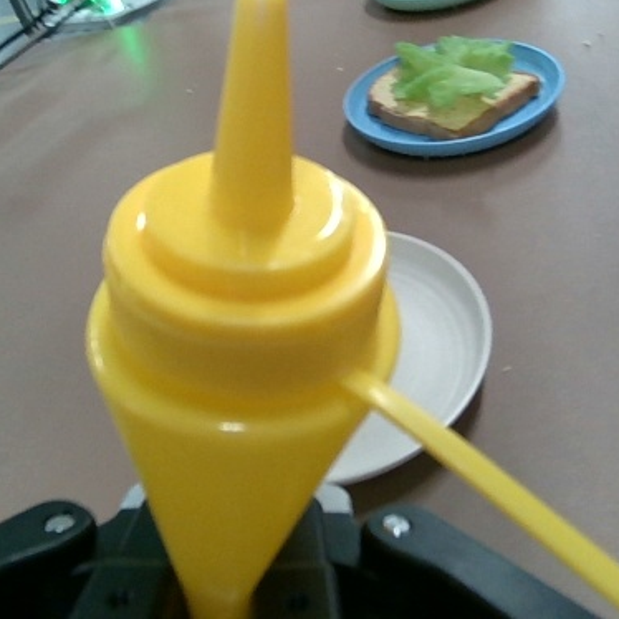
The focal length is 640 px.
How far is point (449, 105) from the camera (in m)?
0.559
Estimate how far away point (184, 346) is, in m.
0.081
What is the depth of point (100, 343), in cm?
9.0
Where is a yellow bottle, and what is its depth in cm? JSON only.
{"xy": [244, 300], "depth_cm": 8.1}
